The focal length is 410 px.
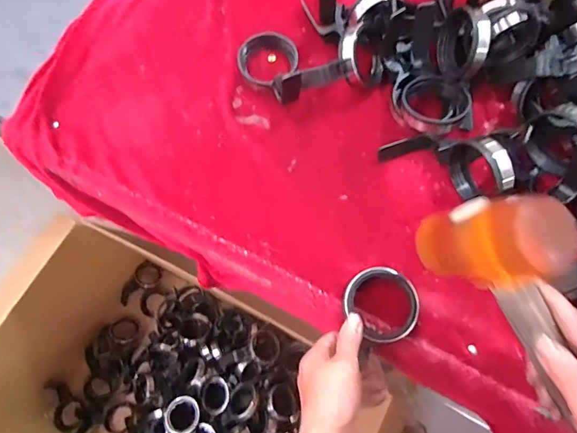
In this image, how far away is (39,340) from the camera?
94.9cm

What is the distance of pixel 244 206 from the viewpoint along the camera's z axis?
0.461 metres

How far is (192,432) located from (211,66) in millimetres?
730

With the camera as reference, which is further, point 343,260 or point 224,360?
point 224,360

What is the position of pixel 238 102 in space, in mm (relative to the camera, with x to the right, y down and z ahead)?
(-61, -139, 501)

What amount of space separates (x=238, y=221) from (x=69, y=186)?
0.208m

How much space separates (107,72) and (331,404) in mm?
457

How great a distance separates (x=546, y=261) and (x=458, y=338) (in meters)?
0.168

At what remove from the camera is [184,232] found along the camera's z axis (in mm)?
451

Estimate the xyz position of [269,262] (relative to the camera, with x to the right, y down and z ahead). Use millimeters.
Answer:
(-20, 48, 439)

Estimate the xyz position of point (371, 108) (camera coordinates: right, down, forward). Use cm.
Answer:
(10.0, -13.0, 49.3)

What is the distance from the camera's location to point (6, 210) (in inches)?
49.09

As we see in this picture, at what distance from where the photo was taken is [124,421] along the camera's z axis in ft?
3.431

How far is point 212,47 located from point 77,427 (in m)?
0.987

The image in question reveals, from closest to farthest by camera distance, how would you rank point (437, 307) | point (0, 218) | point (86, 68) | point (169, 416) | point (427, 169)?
1. point (437, 307)
2. point (427, 169)
3. point (86, 68)
4. point (169, 416)
5. point (0, 218)

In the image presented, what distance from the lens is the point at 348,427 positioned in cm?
33.5

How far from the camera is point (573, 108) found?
15.67 inches

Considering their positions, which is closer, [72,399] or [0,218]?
[72,399]

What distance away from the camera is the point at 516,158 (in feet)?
1.453

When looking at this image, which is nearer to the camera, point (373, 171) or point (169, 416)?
point (373, 171)

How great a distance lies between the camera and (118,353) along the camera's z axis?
3.522 feet

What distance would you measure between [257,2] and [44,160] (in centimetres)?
33.4

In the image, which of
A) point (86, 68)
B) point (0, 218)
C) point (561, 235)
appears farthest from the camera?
point (0, 218)
